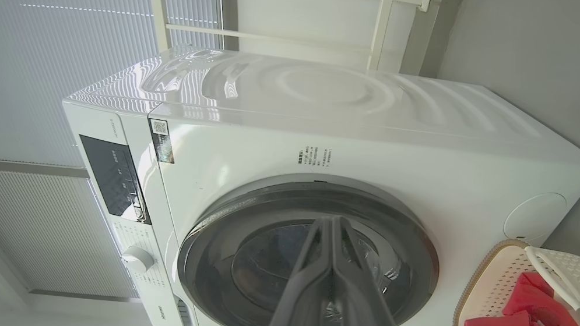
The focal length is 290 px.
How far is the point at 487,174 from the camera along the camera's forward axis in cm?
38.6

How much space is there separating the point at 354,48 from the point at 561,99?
0.81m

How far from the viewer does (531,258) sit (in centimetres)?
38.5

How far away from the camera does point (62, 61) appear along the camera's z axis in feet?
4.25

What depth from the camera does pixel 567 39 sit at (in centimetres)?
54.1

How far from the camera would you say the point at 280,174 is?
0.44 m

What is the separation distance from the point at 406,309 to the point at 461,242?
0.540 feet

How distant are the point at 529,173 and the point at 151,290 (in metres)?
0.73

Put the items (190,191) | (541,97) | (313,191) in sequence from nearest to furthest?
1. (313,191)
2. (190,191)
3. (541,97)

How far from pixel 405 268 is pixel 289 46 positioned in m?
1.04

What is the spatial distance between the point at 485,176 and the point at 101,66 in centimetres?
144.0

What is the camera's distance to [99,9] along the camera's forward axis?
3.980ft

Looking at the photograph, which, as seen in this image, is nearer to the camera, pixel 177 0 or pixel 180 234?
pixel 180 234

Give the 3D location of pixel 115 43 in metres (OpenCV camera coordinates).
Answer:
(-0.683, -0.466, 1.263)

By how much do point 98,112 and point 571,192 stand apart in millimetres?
712

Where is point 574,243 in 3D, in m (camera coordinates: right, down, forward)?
(0.524, 0.144, 0.445)

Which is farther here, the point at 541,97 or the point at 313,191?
the point at 541,97

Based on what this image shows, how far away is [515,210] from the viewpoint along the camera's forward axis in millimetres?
399

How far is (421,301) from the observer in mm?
467

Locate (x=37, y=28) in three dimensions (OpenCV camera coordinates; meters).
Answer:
(-0.972, -0.518, 1.248)

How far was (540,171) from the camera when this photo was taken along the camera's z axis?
379 millimetres

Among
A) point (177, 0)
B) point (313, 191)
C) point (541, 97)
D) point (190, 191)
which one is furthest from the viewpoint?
point (177, 0)
